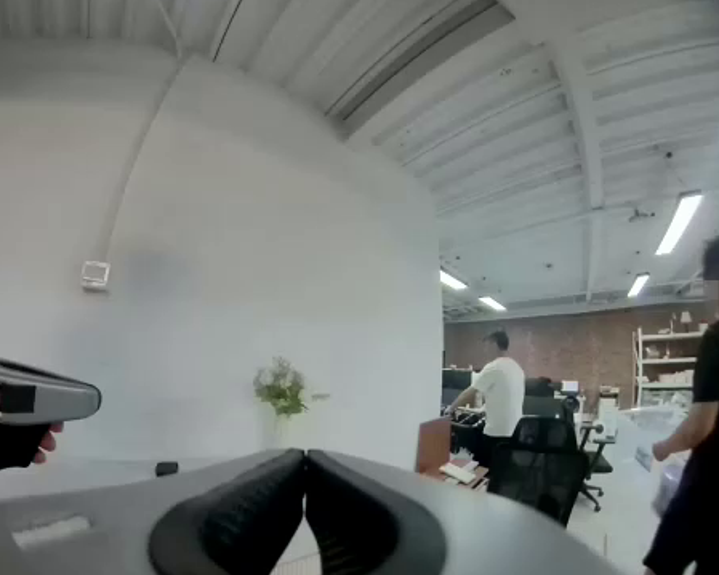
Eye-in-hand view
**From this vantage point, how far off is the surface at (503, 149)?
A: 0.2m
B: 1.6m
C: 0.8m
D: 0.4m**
B: 1.6m

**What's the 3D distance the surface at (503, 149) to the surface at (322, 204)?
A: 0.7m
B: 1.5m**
B: 1.5m

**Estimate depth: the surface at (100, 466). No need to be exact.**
0.3m

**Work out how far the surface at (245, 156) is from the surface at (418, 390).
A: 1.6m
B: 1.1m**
A: 1.6m

